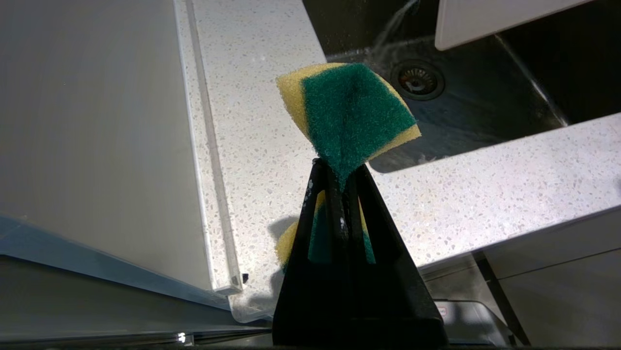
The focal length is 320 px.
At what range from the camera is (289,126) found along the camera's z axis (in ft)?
1.180

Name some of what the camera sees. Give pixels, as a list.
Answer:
- green-and-yellow sponge (351, 109)
- round drain (417, 80)

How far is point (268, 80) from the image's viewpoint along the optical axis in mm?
392

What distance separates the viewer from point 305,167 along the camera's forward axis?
1.099 ft
